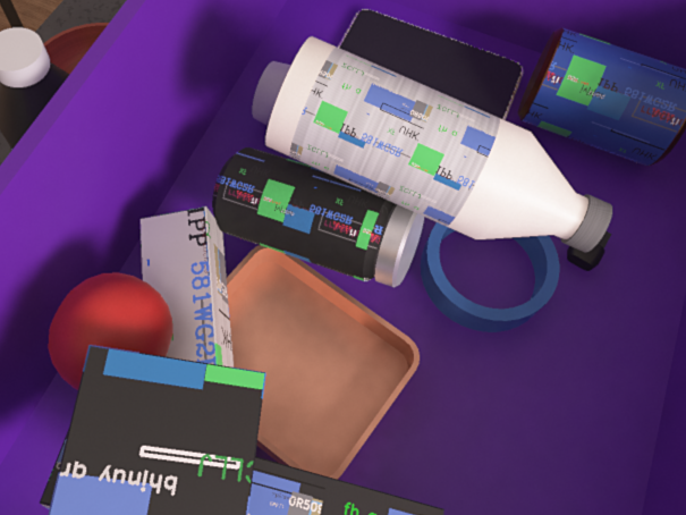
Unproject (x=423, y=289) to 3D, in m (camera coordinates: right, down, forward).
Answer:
(0.058, 0.023, 0.480)

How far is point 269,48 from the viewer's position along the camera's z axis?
0.563 meters

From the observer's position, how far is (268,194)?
403 mm

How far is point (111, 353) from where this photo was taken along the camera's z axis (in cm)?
29.3

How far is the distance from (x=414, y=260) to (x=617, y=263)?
0.152m

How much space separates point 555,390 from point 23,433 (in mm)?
353

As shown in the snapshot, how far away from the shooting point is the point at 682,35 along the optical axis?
0.523m

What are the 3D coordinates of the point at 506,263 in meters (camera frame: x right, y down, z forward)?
(0.120, 0.005, 0.495)

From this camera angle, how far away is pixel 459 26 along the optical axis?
59.1 centimetres

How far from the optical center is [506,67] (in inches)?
22.23

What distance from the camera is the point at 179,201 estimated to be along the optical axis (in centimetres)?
49.2

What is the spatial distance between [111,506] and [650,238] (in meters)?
0.427

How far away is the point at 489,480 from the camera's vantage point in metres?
0.427
